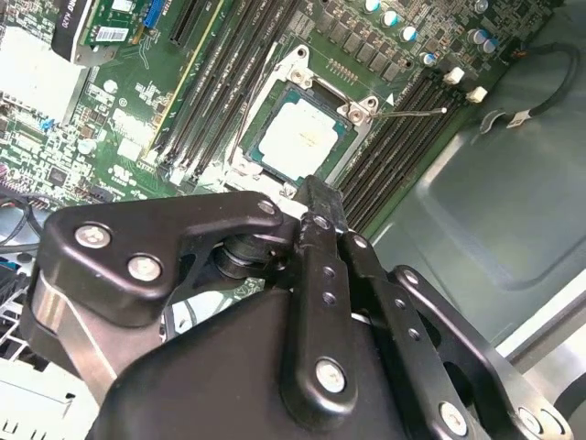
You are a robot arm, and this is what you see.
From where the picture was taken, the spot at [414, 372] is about eight centimetres away.
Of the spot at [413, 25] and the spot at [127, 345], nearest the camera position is the spot at [127, 345].
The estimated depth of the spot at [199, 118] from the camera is twenty-four centimetres.
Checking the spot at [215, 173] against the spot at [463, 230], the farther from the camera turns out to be the spot at [215, 173].
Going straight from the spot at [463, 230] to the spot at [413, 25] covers thirteen centimetres.
